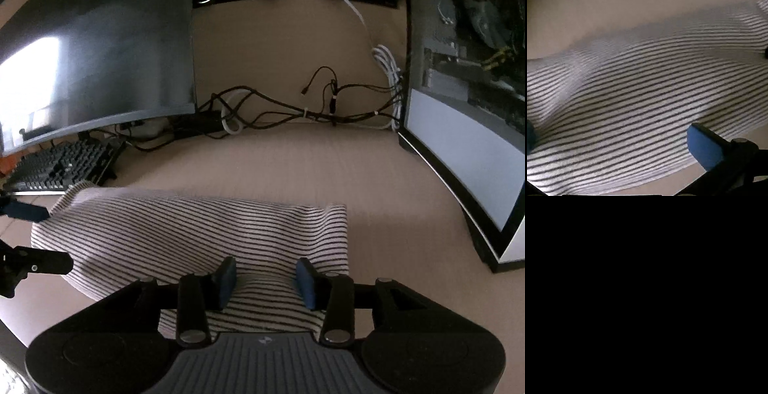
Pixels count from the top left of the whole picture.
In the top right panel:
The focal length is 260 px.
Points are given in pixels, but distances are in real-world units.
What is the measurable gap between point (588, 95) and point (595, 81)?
0.011m

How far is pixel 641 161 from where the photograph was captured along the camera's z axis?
146 mm

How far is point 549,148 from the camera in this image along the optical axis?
0.443ft

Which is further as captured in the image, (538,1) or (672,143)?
(538,1)

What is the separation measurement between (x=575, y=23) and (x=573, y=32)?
1.8 centimetres

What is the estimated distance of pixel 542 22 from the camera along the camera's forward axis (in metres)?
0.305

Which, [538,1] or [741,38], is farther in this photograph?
[538,1]

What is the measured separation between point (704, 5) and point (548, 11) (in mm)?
215

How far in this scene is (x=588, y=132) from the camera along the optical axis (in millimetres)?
143

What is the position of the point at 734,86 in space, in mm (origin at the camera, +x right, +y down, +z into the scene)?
(61, -6, 177)

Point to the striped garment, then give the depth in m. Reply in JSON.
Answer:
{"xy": [644, 89], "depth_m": 0.165}

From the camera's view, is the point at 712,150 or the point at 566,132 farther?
the point at 566,132

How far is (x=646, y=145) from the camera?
148mm

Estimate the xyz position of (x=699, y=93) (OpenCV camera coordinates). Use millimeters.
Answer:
(34, -3, 169)

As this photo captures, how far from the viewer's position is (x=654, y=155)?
149 millimetres

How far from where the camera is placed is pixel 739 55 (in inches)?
8.18

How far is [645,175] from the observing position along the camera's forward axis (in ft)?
0.491

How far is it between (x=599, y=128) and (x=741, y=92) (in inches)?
3.95
